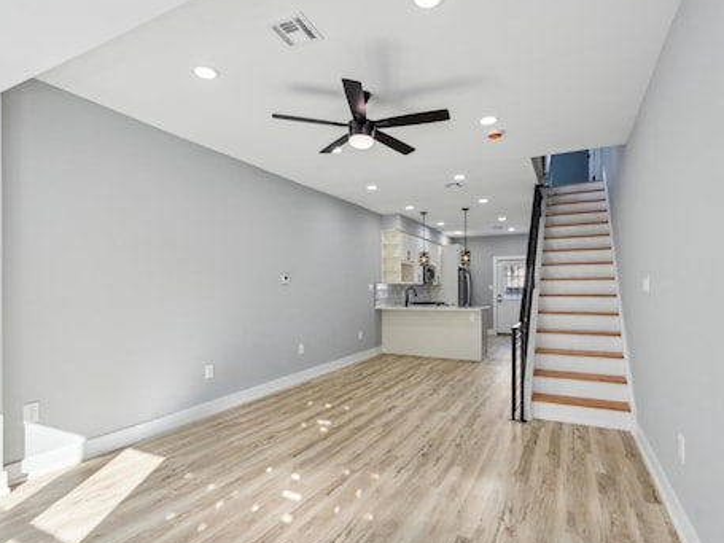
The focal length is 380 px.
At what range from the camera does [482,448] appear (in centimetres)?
300

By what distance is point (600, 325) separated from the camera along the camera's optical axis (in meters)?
4.18

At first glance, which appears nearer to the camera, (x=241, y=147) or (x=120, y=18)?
(x=120, y=18)

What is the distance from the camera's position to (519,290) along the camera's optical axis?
33.8 feet

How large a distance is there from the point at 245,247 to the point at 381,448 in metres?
2.72

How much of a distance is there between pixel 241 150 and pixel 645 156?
3.72 meters

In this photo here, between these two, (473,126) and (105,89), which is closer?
(105,89)

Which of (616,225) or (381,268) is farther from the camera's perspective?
(381,268)

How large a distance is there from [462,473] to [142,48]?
3.49 meters

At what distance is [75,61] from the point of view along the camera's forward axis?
2.61 metres

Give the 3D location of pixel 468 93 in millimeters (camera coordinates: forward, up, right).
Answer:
(3060, 1380, 840)

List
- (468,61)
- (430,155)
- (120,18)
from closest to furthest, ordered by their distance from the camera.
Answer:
(120,18)
(468,61)
(430,155)

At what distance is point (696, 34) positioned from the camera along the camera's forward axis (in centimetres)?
183

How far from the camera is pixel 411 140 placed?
156 inches

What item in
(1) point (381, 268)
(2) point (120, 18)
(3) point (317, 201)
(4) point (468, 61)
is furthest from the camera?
(1) point (381, 268)

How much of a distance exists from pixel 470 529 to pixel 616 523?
0.81m

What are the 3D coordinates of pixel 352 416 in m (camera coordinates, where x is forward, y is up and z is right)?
(3.83, -1.49, -0.09)

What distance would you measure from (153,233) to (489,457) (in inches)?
135

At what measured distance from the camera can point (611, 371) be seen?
3.70 metres

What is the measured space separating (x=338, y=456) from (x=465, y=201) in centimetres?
511

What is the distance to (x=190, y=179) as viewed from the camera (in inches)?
153

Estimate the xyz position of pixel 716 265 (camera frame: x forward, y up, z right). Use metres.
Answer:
(1.54, 0.02, 1.45)

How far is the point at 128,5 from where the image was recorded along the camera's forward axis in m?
1.89
